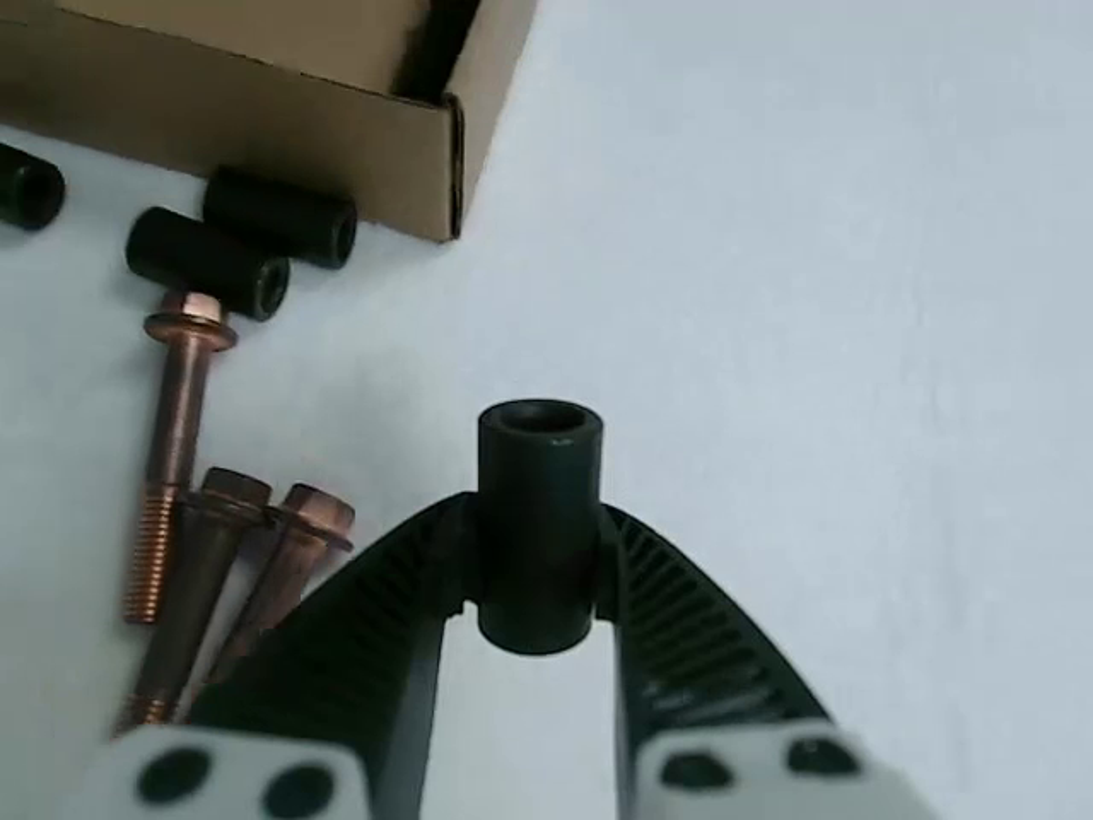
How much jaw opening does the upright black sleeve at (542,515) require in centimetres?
2.1
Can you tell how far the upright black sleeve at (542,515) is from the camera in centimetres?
12.5
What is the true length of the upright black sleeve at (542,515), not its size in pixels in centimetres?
4.4
